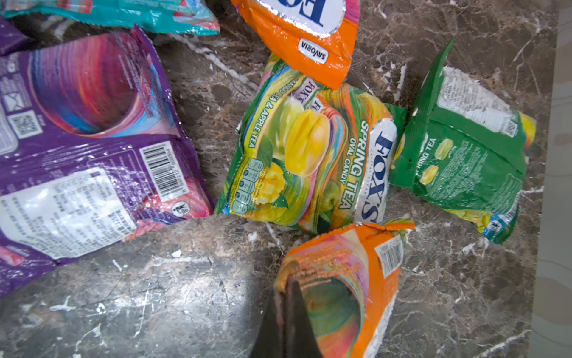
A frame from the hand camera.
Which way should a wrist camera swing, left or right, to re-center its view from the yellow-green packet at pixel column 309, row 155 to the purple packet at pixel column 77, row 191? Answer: left
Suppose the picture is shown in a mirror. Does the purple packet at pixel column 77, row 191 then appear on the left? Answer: no
